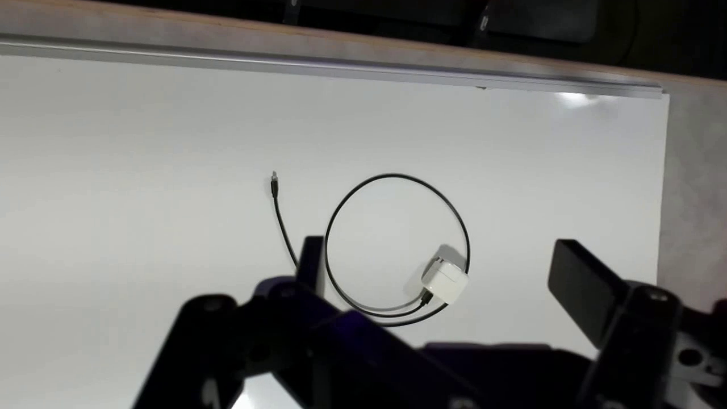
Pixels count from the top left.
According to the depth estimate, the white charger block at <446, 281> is 528 millimetres from the camera.
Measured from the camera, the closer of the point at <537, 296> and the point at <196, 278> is the point at <196, 278>.
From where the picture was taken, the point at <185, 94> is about 476 millimetres away.
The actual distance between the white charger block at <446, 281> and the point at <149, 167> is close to 380 millimetres.
